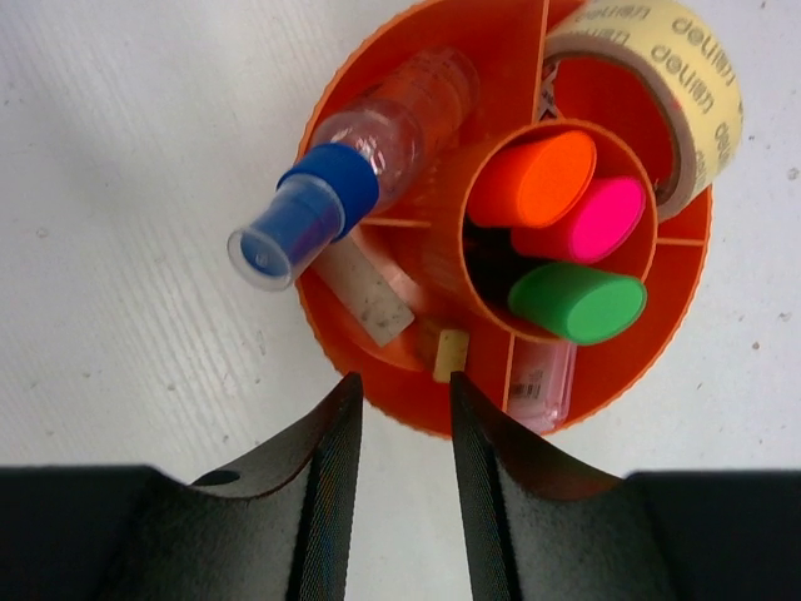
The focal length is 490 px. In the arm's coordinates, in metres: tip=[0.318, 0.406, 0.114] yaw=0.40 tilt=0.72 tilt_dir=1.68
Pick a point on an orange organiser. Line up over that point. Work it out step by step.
Orange organiser: pixel (418, 234)
Going straight down, the gripper lands at: (372, 324)
Offset right in the picture: about 0.009 m
Offset up in the picture: about 0.039 m
Picture right, in the arm's axes = (cos(yaw), sin(yaw)) = (cos(0.40), sin(0.40)) = (0.921, 0.389)
Picture up, in the arm's axes = (-sin(yaw), cos(yaw)) = (-0.389, 0.921)
Move = offset right * picture right + offset up * picture up = 0.009 * (0.921, 0.389) + 0.039 * (-0.389, 0.921) = (-0.007, 0.039) m
Target = tip + move = (0.318, 0.406) + (-0.007, 0.039) = (0.311, 0.445) m
Length of the move = sqrt((-0.007)^2 + 0.039^2) = 0.040 m
Lined up already (within 0.02 m)? 0.040 >= 0.02, so no
